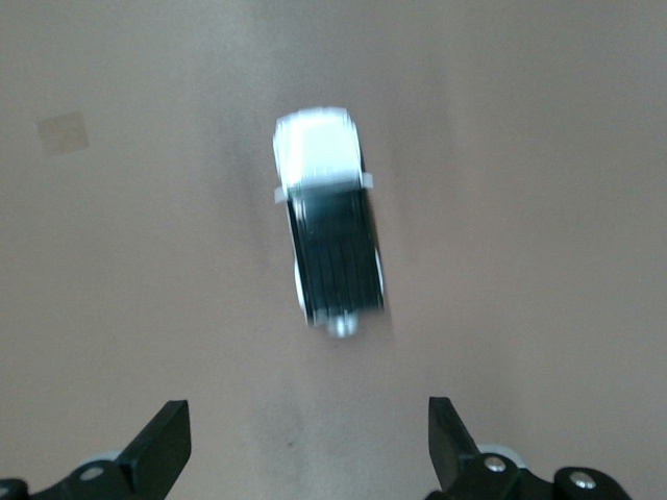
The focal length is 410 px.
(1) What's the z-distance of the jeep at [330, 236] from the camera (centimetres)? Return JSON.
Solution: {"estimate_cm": 22.8}
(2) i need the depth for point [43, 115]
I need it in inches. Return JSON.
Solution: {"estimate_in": 10.1}
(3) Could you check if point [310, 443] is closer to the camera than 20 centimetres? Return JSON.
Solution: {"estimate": false}
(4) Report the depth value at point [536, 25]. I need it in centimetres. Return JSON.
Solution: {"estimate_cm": 26.5}
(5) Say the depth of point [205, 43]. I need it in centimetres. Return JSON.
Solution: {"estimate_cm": 25.8}
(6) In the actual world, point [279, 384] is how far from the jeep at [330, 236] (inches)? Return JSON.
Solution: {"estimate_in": 4.3}
